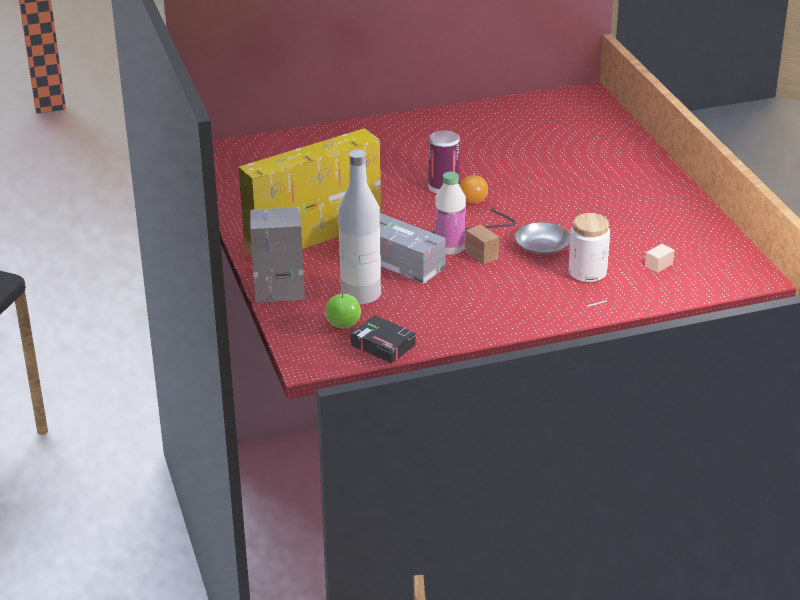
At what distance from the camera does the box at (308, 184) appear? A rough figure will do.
3.1 m
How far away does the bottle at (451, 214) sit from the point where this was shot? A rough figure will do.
3.1 m
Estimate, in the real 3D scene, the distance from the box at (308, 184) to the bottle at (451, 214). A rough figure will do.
0.3 m
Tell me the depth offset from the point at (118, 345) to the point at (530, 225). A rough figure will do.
-1.2 m
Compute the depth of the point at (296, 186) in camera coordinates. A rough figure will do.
3.1 m
